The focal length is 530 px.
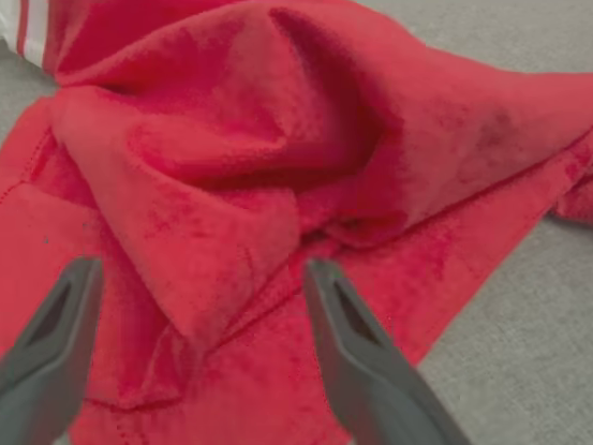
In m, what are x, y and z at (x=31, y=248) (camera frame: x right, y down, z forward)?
(-0.074, 0.007, 0.139)

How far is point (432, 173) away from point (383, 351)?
0.073 m

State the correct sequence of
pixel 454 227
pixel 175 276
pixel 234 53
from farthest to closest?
pixel 454 227 > pixel 234 53 > pixel 175 276

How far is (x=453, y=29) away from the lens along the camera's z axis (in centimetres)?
30.7

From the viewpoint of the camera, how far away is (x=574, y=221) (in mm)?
216

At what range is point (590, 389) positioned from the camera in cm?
17.2

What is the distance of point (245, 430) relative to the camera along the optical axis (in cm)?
13.6

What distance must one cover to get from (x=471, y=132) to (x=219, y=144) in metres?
0.066

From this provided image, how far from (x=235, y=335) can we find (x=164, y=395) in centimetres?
2.7

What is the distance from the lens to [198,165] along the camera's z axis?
0.133m

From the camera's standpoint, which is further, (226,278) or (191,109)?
(191,109)

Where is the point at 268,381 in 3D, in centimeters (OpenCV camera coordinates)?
(-0.8, 4.4, 14.5)

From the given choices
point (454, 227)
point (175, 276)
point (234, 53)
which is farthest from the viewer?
point (454, 227)

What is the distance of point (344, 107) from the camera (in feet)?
0.450

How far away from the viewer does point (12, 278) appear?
13.4 cm

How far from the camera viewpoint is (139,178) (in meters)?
0.128

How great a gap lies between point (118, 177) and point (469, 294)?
0.115 meters

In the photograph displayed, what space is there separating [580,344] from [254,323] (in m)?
0.108

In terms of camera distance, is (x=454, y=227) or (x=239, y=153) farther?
(x=454, y=227)

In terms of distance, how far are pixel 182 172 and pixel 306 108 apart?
35mm

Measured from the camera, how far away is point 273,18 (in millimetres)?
134

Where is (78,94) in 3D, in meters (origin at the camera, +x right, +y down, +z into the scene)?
(-0.074, -0.044, 0.173)
